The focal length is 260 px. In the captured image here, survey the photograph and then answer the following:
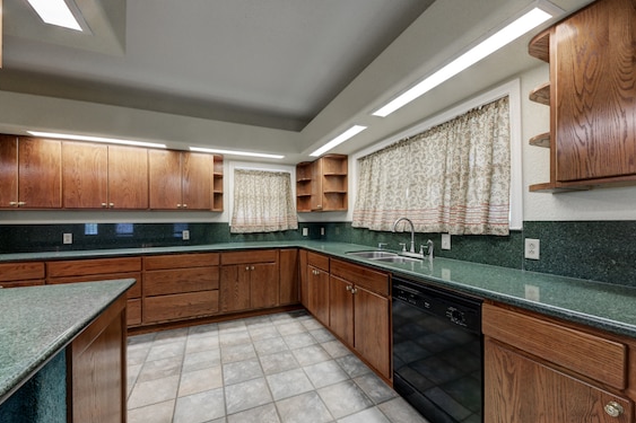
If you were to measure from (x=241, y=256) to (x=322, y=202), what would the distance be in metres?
1.33

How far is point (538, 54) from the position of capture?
58.6 inches

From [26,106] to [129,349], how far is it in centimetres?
251

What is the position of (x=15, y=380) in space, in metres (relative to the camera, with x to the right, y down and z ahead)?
(-0.69, 0.39, 0.58)

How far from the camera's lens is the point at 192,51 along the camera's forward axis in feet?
7.60

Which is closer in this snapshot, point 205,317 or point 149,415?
point 149,415

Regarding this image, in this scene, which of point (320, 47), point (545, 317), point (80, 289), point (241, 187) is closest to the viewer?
point (545, 317)

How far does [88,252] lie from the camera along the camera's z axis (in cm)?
285

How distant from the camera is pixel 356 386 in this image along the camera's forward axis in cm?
193

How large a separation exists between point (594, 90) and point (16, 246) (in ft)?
16.3

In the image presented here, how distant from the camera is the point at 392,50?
1.88 meters

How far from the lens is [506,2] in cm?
121

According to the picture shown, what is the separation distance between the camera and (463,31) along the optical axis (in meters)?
1.39

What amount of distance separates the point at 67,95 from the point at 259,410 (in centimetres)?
362

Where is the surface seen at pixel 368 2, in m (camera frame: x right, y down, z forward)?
(0.34, -1.37, 1.80)

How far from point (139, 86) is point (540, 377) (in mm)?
3947

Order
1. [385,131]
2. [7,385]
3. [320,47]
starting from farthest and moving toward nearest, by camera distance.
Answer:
1. [385,131]
2. [320,47]
3. [7,385]

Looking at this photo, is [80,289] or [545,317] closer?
[545,317]

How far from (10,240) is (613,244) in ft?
16.9

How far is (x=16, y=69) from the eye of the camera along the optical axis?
2.59 metres

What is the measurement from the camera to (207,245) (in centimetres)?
363

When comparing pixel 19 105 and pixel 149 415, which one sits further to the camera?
pixel 19 105

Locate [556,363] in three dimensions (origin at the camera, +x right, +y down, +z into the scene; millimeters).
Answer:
(912, 586, 979)
